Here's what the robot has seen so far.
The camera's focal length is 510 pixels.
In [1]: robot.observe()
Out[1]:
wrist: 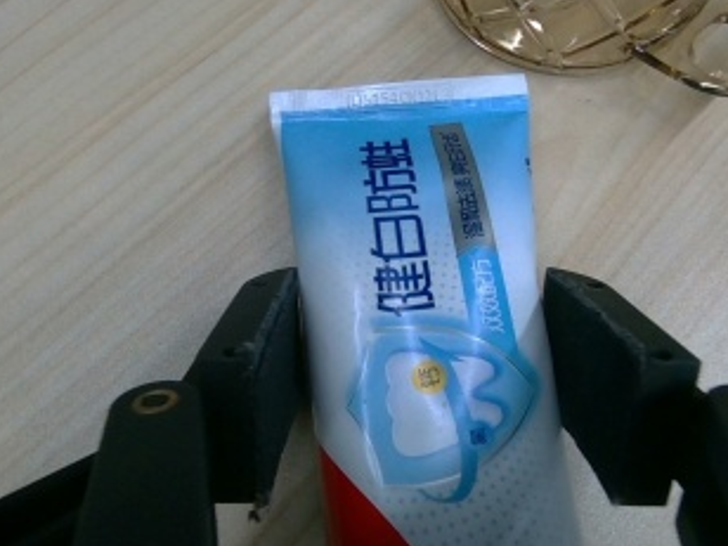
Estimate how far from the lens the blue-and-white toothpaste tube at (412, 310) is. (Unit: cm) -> About 8 centimeters.
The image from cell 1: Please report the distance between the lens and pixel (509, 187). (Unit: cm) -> 10 centimeters or so.
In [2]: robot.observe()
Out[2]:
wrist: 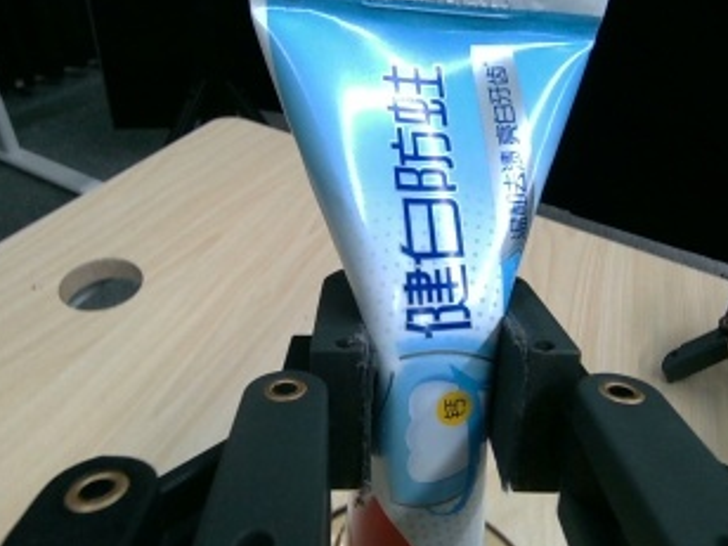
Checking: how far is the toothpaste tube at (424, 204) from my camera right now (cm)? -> It's about 8 centimeters away.
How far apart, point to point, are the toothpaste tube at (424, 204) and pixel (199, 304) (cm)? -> roughly 27 centimeters
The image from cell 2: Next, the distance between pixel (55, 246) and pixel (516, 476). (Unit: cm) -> Roughly 36 centimeters in a straight line.
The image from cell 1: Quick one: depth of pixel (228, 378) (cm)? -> Estimated at 7 centimeters.
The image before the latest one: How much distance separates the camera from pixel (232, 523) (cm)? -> Around 10 centimeters.
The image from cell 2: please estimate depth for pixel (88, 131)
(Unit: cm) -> Roughly 174 centimeters from the viewpoint.
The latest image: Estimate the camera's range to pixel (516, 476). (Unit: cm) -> It's 8 centimeters away.
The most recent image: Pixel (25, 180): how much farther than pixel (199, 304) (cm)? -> Roughly 117 centimeters farther from the camera.
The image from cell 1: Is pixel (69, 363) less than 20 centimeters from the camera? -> yes
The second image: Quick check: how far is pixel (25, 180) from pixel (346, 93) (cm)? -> I get 174 centimeters.
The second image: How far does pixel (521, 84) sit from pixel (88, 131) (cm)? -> The distance is about 196 centimeters.
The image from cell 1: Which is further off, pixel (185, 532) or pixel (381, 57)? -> It's pixel (381, 57).
